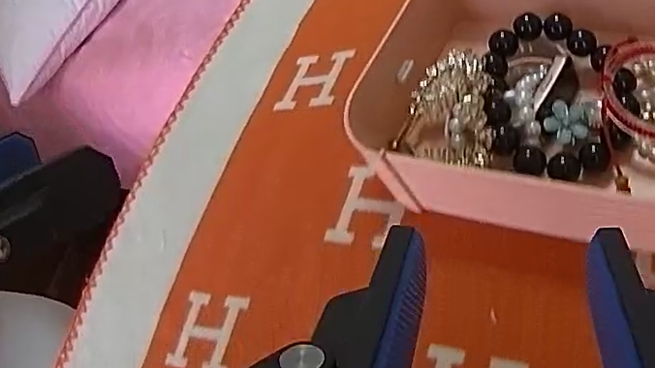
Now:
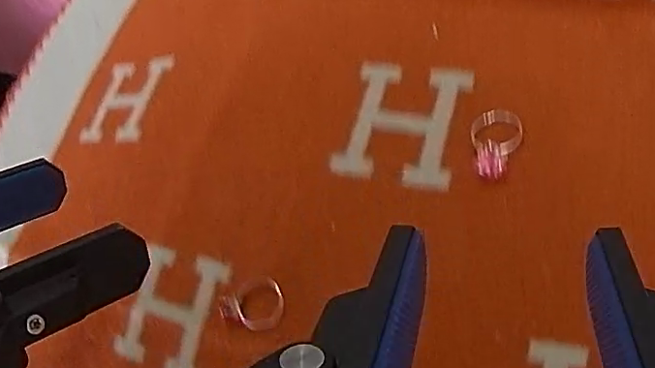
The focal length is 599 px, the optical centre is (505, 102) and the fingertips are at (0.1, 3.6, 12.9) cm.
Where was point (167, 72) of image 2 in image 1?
[243, 312]
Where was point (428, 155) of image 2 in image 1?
out of view
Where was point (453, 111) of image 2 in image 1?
out of view
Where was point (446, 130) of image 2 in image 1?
out of view
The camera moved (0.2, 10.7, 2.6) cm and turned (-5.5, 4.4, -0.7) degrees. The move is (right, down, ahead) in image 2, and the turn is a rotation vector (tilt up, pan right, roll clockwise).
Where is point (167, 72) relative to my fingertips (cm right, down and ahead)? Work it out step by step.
In image 1: (243, 312)
Lens distortion: too large to triangulate
Depth ~ 28.1 cm
Right of the camera ~ -18.0 cm
Down from the camera ~ -1.6 cm
Offset = (right, down, depth) - fingertips = (-18.0, -1.6, 28.1) - (0.1, 3.6, 12.9) = (-18.1, -5.2, 15.2) cm
Would the fingertips close on that exact spot? no
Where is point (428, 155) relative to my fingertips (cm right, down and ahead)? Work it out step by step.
In image 1: out of view, so can't triangulate
Depth ~ 22.3 cm
Right of the camera = (x - centre x) * depth / focal length = (428 - 505) * 22.3 / 599 = -2.9 cm
Down from the camera = (y - centre y) * depth / focal length = (155 - 102) * 22.3 / 599 = 2.0 cm
Offset = (right, down, depth) - fingertips = (-2.9, 2.0, 22.3) - (0.1, 3.6, 12.9) = (-3.0, -1.6, 9.4) cm
Would the fingertips close on that exact spot? no
